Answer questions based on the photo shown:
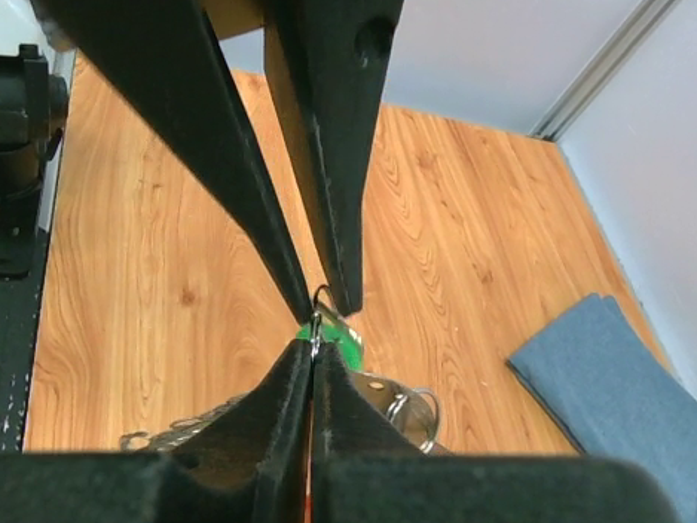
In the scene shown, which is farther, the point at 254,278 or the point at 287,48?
the point at 254,278

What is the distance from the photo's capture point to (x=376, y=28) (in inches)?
3.93

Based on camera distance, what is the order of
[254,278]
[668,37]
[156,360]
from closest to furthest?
[156,360]
[254,278]
[668,37]

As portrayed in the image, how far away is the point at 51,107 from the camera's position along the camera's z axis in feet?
1.372

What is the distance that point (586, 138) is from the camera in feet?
3.022

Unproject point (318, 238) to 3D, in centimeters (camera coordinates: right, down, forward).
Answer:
(-0.7, -0.6, 14.2)

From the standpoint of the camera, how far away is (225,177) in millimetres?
112

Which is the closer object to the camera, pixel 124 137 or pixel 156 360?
pixel 156 360

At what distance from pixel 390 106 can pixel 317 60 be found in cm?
74.6

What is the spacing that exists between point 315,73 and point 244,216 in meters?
0.034

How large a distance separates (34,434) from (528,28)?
783 millimetres

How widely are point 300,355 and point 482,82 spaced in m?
0.842

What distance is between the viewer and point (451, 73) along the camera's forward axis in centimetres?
86.8

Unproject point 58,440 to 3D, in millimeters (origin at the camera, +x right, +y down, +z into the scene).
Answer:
(-204, 126, 397)

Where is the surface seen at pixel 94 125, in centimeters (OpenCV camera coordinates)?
(-25.7, -13.7, 58.3)

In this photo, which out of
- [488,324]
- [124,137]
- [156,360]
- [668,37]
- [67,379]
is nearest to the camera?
[67,379]

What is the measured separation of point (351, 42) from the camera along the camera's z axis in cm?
10.0

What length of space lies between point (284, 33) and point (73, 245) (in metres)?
0.448

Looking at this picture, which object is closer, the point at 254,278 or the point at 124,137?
the point at 254,278

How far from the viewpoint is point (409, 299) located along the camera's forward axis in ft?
2.007

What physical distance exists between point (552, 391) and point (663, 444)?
0.137m

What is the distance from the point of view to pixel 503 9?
79.6 cm

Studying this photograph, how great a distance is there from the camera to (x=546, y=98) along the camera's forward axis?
36.92 inches
